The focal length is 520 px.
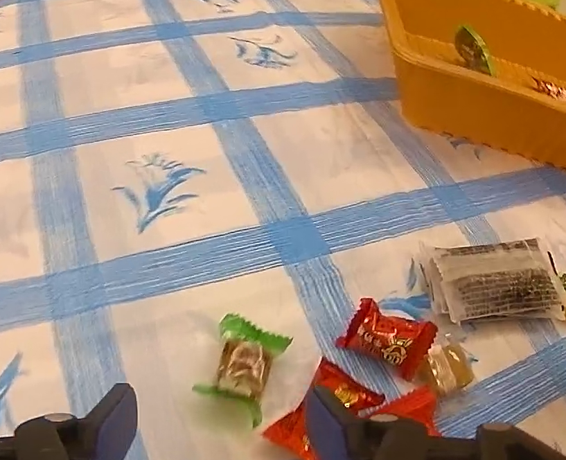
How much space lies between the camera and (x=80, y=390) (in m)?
0.197

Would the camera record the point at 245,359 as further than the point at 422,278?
No

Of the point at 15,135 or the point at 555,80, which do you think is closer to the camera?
the point at 15,135

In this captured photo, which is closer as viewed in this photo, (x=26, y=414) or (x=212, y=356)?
(x=26, y=414)

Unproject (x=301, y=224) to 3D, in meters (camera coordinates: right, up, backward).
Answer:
(0.010, 0.003, -0.278)

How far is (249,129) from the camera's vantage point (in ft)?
1.060

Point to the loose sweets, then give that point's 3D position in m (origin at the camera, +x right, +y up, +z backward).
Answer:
[382, 347], at (0.044, -0.050, -0.218)

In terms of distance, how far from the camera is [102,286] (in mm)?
232

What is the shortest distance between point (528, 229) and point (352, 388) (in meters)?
0.183

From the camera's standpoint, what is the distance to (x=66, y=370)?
0.201 metres

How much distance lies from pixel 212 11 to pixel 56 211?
261 millimetres

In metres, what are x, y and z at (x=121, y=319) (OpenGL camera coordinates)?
(-0.073, -0.040, -0.223)

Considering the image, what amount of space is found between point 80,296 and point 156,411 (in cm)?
6.8

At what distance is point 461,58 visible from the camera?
0.449 meters

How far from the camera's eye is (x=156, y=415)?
196mm

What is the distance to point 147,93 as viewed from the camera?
1.098 ft

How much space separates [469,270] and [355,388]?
0.304ft

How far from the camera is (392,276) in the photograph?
10.42 inches
